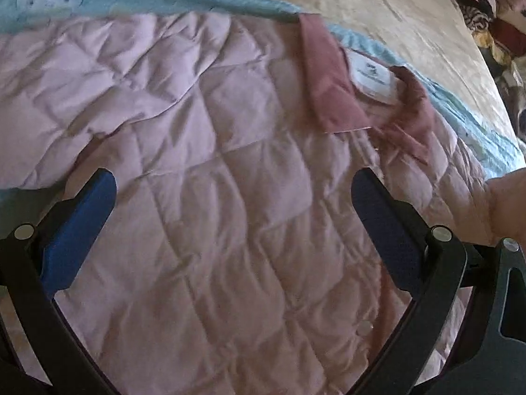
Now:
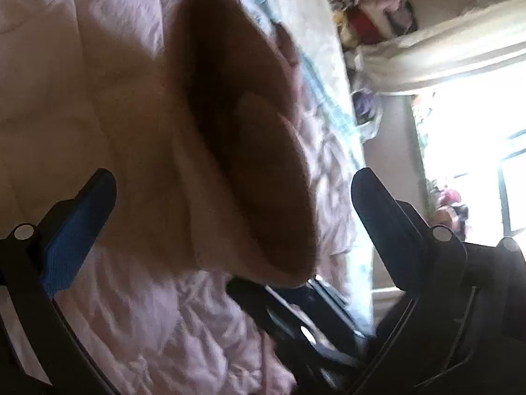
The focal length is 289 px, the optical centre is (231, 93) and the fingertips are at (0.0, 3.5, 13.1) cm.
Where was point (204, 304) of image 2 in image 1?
[313, 320]
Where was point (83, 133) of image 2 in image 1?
[218, 185]
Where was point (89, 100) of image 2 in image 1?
[221, 161]
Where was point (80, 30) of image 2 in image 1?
[209, 112]
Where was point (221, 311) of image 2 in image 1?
[328, 329]
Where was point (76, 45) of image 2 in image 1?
[206, 123]
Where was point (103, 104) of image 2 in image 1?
[233, 164]
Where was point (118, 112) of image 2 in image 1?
[245, 166]
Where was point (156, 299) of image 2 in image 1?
[260, 301]
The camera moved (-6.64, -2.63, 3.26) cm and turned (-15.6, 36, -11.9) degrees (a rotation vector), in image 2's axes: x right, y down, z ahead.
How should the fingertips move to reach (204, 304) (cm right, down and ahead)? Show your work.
Same point in image 1: (313, 320)
Lens distortion: too large to triangulate
Estimated depth ≈ 15.4 cm
Right of the camera ≈ -1.8 cm
Down from the camera ≈ 14.0 cm
From the fingertips = (right, down, depth) - fingertips = (-1.8, 14.0, 15.4) - (0.0, 3.5, 13.1) = (-1.8, 10.5, 2.3) cm
Between the fingers? no
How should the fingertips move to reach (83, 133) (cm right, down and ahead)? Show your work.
Same point in image 1: (218, 185)
Lens distortion: too large to triangulate
Estimated depth ≈ 13.5 cm
Right of the camera ≈ -7.7 cm
Down from the camera ≈ 2.1 cm
From the fingertips = (right, down, depth) - fingertips = (-7.7, 2.1, 13.5) - (0.0, 3.5, 13.1) = (-7.7, -1.4, 0.4) cm
Between the fingers? no
